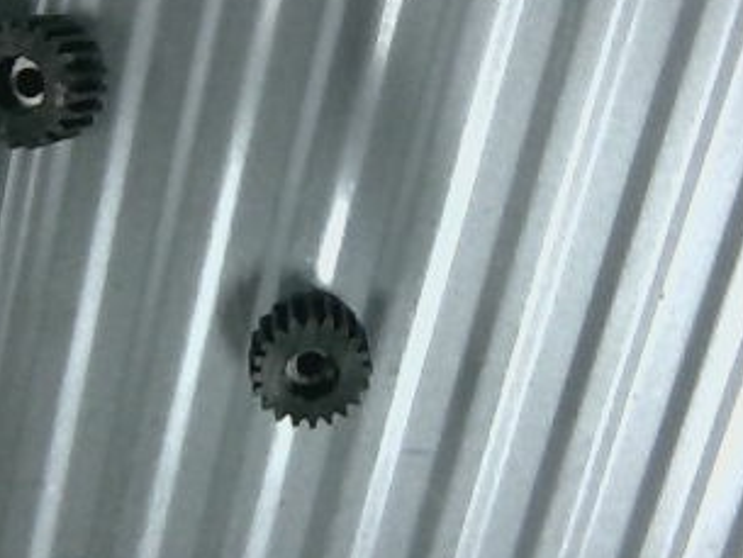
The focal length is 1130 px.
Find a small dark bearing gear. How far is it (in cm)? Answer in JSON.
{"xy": [308, 342], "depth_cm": 19.6}
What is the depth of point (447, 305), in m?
0.21
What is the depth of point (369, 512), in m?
0.22
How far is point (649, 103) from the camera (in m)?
0.20
